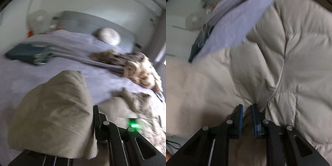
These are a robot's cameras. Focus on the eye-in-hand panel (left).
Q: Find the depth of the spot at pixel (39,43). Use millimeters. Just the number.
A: 583
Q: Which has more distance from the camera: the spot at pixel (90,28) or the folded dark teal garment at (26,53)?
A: spot at pixel (90,28)
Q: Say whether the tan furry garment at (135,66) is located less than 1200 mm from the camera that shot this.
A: Yes.
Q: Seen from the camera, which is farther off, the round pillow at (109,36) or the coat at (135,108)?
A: round pillow
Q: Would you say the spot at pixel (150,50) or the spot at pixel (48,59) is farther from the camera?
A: spot at pixel (150,50)
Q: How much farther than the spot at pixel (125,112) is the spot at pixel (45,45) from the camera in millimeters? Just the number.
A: 283
